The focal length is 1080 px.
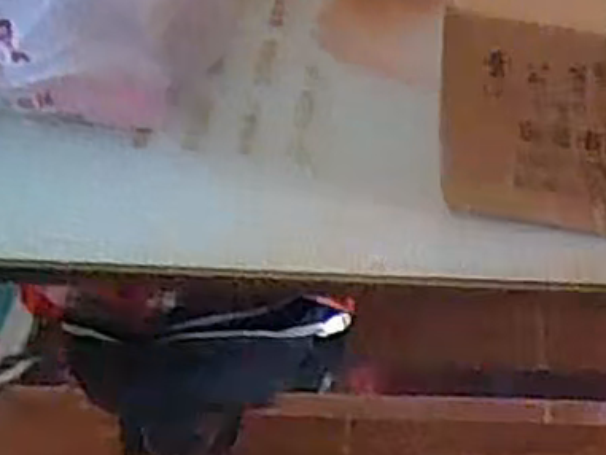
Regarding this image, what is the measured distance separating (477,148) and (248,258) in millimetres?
166

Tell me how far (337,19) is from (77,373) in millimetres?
416

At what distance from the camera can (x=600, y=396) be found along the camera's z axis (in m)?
1.044

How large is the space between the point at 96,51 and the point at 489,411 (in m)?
0.543

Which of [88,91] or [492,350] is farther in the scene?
[492,350]

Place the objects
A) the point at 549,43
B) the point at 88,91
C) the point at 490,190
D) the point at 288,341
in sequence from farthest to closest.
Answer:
the point at 288,341
the point at 88,91
the point at 490,190
the point at 549,43

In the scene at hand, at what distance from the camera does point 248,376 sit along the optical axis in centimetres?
105.6

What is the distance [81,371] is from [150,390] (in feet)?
0.212

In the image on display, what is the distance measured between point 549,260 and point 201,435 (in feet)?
1.612

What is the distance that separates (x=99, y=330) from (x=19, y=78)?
34.3cm

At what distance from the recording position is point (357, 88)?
841 mm

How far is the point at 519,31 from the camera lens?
603 mm

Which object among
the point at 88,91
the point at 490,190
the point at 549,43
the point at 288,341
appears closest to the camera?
the point at 549,43

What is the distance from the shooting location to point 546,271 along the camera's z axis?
0.689 metres

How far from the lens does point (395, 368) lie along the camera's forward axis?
3.492 feet

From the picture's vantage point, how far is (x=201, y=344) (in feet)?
3.398

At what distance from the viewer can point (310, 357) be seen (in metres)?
1.054

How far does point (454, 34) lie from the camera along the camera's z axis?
62.0cm

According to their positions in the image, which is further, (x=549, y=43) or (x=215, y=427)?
(x=215, y=427)

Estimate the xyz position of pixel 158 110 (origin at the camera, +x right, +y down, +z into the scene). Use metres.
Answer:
(-0.103, -0.085, 0.791)

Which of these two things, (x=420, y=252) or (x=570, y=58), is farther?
(x=420, y=252)

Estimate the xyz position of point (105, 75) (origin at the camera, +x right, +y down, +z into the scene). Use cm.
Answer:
(-13.8, -10.8, 77.8)

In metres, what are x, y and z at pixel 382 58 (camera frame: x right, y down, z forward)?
(0.064, -0.137, 0.866)
